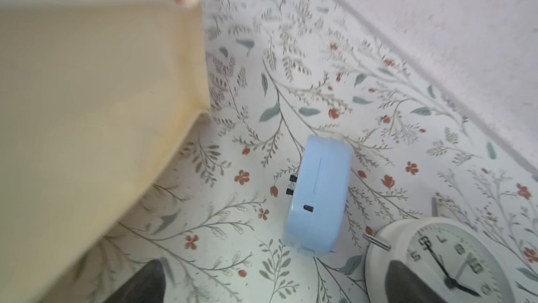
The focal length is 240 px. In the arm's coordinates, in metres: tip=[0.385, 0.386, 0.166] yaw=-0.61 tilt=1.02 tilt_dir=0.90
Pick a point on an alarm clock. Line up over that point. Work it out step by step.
Alarm clock: at (437, 245)
Spot straight below the gripper: (260, 288)
Offset right in the image ≈ 0.157 m
Offset up in the image ≈ 0.033 m
Image right, in the arm's axes = (cos(yaw), sin(yaw)) = (cos(-0.61), sin(-0.61)) = (0.820, -0.573)
Image up, in the arm's axes = (-sin(yaw), cos(yaw)) = (0.573, 0.820)
Move = offset right · image right + offset up · image up = 0.157 · (0.820, -0.573) + 0.033 · (0.573, 0.820) = (0.148, -0.063) m
Target = tip + move = (0.385, 0.386) + (0.148, -0.063) = (0.533, 0.323) m
Length of the move = √(0.148² + (-0.063)²) = 0.161 m
Lined up already (within 0.02 m)? 0.161 ≥ 0.02, so no
